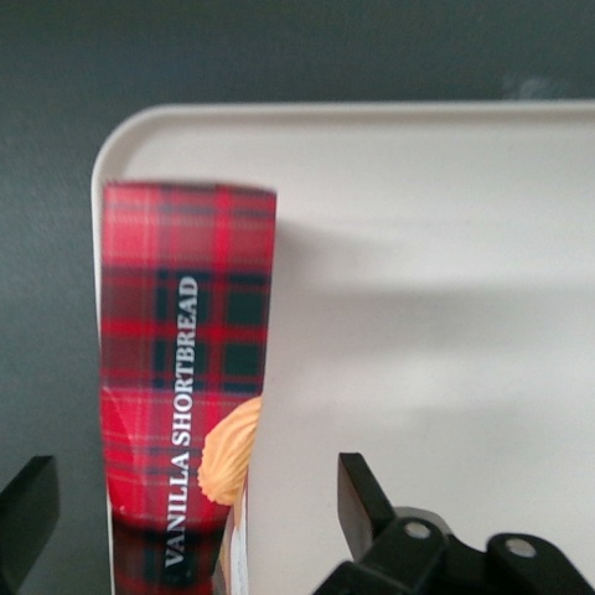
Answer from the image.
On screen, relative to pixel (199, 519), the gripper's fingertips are higher.
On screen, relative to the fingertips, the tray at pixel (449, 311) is higher.
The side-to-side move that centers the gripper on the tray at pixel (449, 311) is 11.5 centimetres right.
